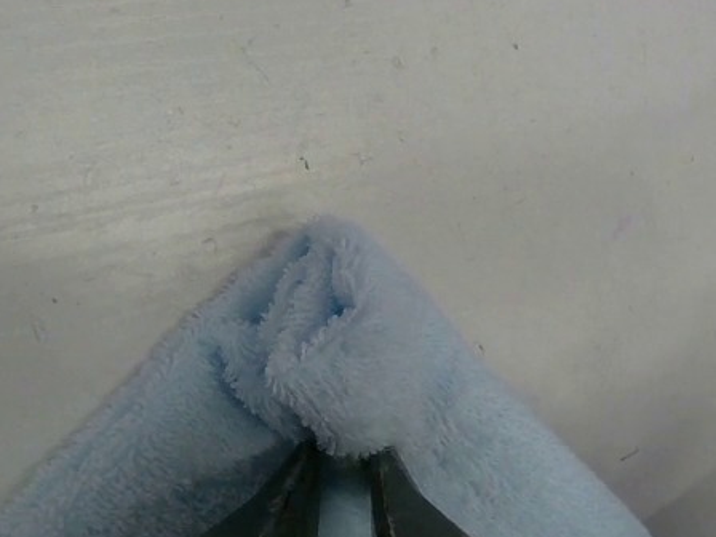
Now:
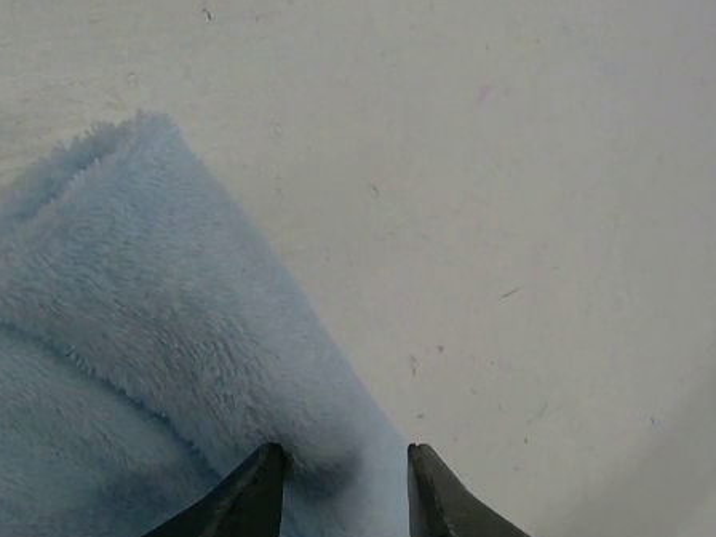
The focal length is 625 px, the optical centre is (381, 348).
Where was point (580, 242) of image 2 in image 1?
out of view
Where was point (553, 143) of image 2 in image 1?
[698, 277]
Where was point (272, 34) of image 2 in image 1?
[378, 179]
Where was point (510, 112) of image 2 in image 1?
[650, 246]
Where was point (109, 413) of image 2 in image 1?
out of view
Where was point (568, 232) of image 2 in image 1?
[705, 379]
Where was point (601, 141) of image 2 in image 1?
out of view
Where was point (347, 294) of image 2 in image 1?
hidden
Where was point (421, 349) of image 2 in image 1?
hidden
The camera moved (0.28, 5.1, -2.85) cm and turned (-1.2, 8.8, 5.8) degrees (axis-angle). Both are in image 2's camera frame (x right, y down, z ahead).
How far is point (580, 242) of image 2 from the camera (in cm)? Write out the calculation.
Same point in image 1: out of view, so can't triangulate
Depth ≈ 30.2 cm
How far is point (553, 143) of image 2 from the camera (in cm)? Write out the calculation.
Same point in image 1: (698, 277)
Lens distortion: small
With the camera's turn undone = (698, 277) rotated by (1.2, -8.8, -5.8) degrees = (577, 243)
Disparity in y = 243 - 143 = 100 px
Pixels from centre = 243 - 348 = -105 px
Depth = (focal length × move down - pixels from centre × move ahead) / disparity = (625 × 5.1 - (-105) × (-2.85)) / 100 = (3187.5 - 299.25) / 100 = 2888.25 / 100 = 28.9 cm
